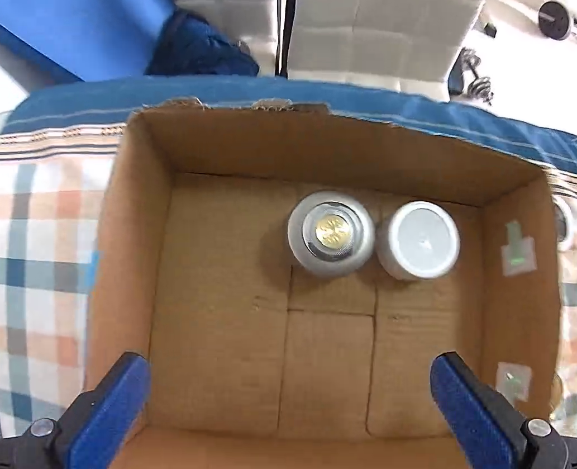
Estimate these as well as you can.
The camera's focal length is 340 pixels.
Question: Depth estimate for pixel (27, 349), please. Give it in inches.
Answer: About 11 inches

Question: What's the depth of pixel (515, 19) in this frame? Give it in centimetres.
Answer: About 147 centimetres

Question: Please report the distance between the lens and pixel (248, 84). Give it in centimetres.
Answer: About 36 centimetres

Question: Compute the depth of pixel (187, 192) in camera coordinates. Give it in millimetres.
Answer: About 315 millimetres

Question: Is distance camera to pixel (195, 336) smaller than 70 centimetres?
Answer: Yes

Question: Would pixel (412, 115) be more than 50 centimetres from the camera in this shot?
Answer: No

